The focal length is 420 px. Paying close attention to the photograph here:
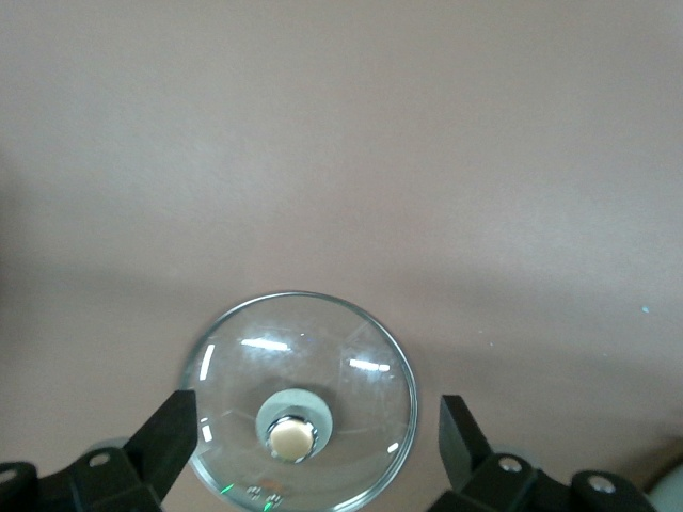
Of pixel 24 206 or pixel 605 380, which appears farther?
pixel 605 380

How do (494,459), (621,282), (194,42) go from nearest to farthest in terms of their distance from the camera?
(494,459), (194,42), (621,282)

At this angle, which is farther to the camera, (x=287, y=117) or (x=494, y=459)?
(x=287, y=117)

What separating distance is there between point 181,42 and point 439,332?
374 mm

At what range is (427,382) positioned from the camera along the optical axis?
41.9cm

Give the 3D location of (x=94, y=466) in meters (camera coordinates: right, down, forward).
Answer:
(-0.062, 0.051, 0.101)

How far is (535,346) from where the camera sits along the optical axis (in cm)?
41.9

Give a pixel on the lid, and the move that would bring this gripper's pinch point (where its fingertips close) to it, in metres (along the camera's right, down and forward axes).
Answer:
[298, 400], offset (-0.032, 0.065, 0.211)

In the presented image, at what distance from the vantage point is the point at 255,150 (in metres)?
0.40

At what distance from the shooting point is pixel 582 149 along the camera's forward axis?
40.4cm

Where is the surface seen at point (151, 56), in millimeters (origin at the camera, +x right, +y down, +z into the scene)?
(-183, -193, 387)

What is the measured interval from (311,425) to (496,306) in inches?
8.41

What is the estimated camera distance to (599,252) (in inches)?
16.26

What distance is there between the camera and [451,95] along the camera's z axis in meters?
0.40

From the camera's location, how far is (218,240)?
402 mm

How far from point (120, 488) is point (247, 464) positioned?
0.37 metres

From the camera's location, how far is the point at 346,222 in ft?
1.33

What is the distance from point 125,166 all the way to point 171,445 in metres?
0.34
